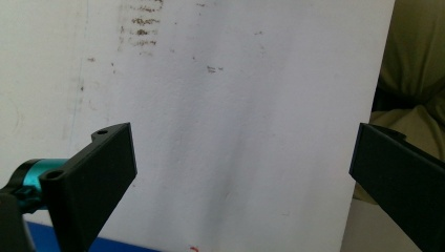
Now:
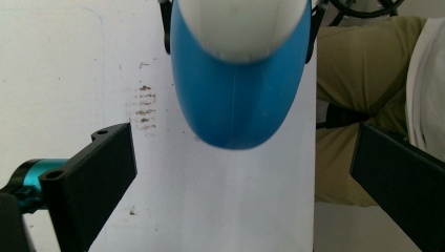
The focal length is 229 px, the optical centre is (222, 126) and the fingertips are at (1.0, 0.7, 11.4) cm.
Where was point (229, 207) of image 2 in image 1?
[238, 171]
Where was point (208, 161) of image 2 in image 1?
[220, 102]
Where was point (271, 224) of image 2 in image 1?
[291, 204]
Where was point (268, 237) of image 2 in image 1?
[283, 221]
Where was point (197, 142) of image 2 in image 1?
[210, 74]
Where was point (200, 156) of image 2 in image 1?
[211, 95]
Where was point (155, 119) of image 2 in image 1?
[157, 33]
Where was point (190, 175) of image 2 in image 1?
[192, 119]
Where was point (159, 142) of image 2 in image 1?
[156, 66]
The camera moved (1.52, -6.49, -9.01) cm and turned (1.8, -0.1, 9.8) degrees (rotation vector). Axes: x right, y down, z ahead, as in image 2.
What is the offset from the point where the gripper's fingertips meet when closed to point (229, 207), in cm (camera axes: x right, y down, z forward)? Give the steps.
Match in image 1: (238, 171)
Lens distortion: small
With the camera's turn undone = (238, 171) rotated by (-1.8, 0.1, -9.8) degrees = (247, 175)
Parallax in y = 175 - 207 = -32 px
Pixels from centre = 175 - 126 = 49 px
Depth = (focal length * move down - pixels from centre * move ahead) / parallax = (229 * (-6.49) - 49 * (-9.01)) / (-32) = (-1486.21 - (-441.49)) / (-32) = -1044.72 / (-32) = 32.6 cm
Right of the camera = (x - centre x) * depth / focal length = (229 - 222) * 32.6 / 229 = 1.0 cm
Down from the camera = (y - centre y) * depth / focal length = (207 - 126) * 32.6 / 229 = 11.5 cm
From the fingertips = (right, down, depth) - fingertips = (1.0, 11.5, 32.6) - (1.0, 0.7, 11.4) = (0.0, 10.8, 21.2) cm
Is that point where the fingertips would close? no
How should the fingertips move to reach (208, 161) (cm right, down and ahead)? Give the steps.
Match in image 1: (220, 102)
Lens distortion: small
With the camera's turn undone = (220, 102) rotated by (-1.8, 0.1, -9.8) degrees = (217, 110)
Parallax in y = 110 - 161 = -51 px
Pixels from centre = 110 - 126 = -16 px
Depth = (focal length * move down - pixels from centre * move ahead) / parallax = (229 * (-6.49) - (-16) * (-9.01)) / (-51) = (-1486.21 - 144.16) / (-51) = -1630.37 / (-51) = 32.0 cm
Right of the camera = (x - centre x) * depth / focal length = (208 - 222) * 32.0 / 229 = -2.0 cm
Down from the camera = (y - centre y) * depth / focal length = (161 - 126) * 32.0 / 229 = 4.9 cm
From the fingertips = (right, down, depth) - fingertips = (-2.0, 4.9, 32.0) - (1.0, 0.7, 11.4) = (-3.0, 4.2, 20.6) cm
Is that point where the fingertips would close? no
